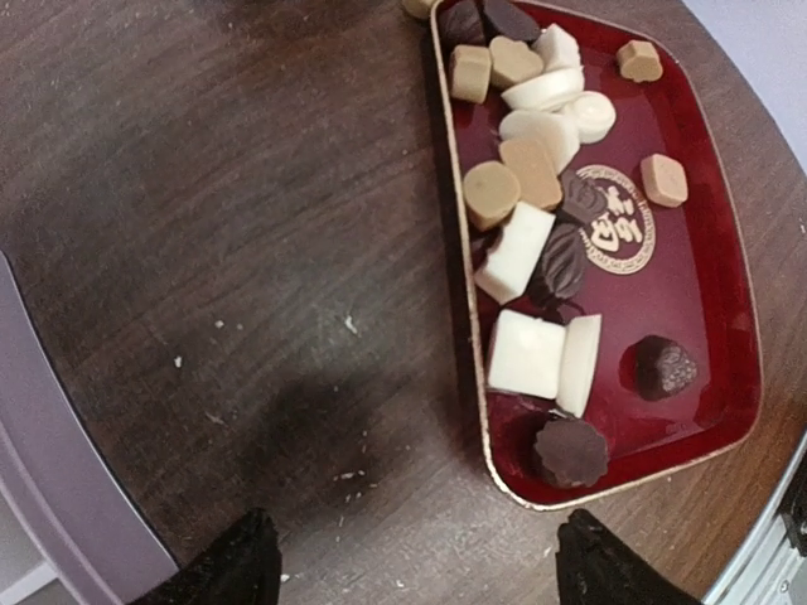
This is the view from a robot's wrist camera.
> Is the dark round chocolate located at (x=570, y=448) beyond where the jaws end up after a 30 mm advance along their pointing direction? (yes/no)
Yes
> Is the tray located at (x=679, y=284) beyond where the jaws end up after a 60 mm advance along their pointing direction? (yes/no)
Yes
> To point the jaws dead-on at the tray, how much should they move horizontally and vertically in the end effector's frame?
134 mm to the right, then 23 mm up
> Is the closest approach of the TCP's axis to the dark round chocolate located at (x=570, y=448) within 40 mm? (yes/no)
No
